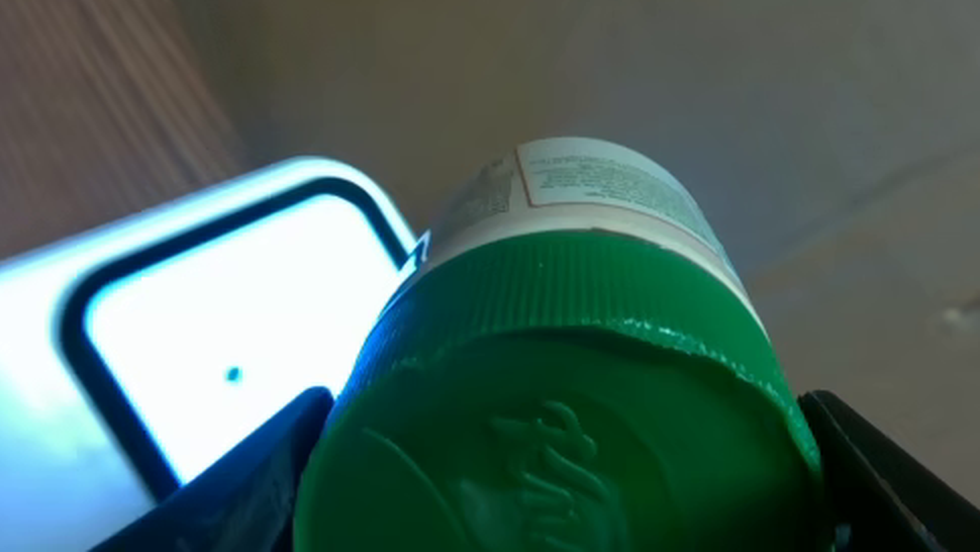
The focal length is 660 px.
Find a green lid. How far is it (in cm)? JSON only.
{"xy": [564, 417], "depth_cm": 7.1}
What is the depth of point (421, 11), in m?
0.27
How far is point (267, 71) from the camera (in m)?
0.30
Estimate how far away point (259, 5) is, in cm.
29.9
